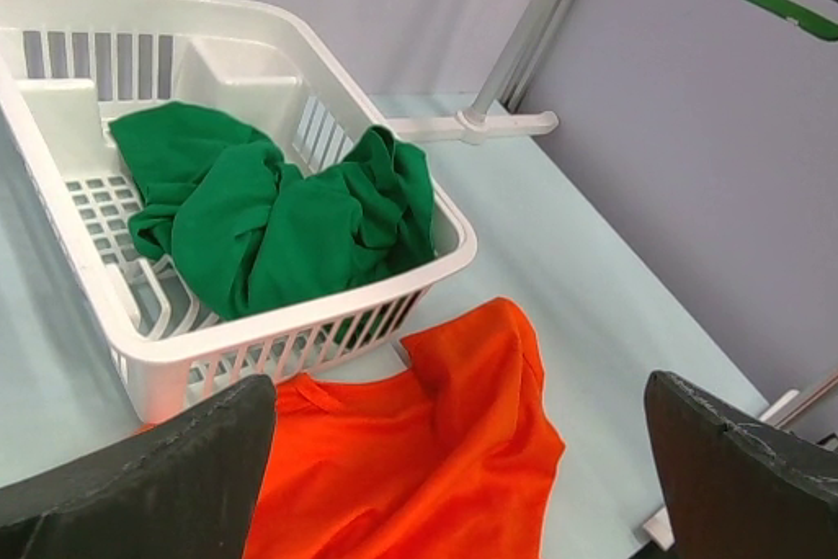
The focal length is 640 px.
**How far sideways must you move the gripper to be aligned with the orange t-shirt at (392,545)? Answer in a sentence.**
It's 5.2 centimetres left.

**How far from the camera would you say the orange t-shirt is? Tell me briefly.**
Depth: 47.4 centimetres.

